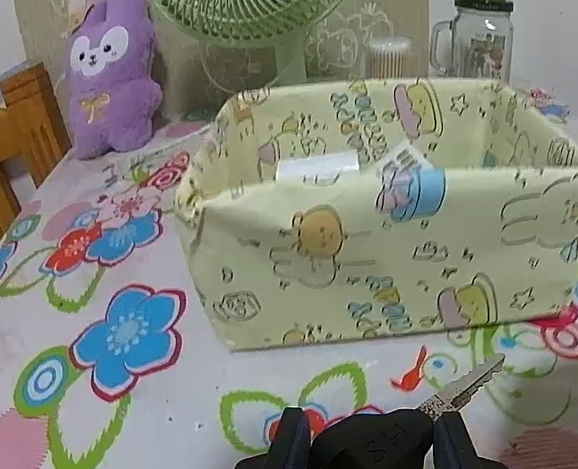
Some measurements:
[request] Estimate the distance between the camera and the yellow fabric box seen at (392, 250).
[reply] Around 19.1 cm.
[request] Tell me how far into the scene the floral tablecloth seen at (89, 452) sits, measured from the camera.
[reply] Around 20.3 cm.
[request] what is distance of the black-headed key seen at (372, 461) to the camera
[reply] Around 10.4 cm.
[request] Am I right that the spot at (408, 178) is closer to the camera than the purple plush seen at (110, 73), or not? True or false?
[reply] True.
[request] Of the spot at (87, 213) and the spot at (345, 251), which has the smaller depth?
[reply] The spot at (345, 251).
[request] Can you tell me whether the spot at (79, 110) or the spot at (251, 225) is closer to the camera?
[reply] The spot at (251, 225).
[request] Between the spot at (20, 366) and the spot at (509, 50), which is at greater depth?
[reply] The spot at (509, 50).
